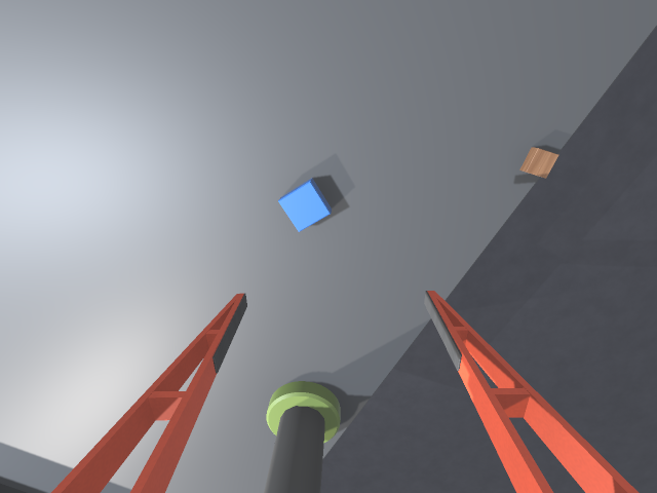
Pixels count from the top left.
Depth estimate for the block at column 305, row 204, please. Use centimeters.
28.6 cm

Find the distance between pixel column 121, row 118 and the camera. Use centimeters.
28.4 cm

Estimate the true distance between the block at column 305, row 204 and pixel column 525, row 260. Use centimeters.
95.5 cm

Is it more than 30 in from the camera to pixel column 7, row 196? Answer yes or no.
no

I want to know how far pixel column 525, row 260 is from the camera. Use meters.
0.993 m

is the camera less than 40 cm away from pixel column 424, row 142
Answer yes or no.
yes

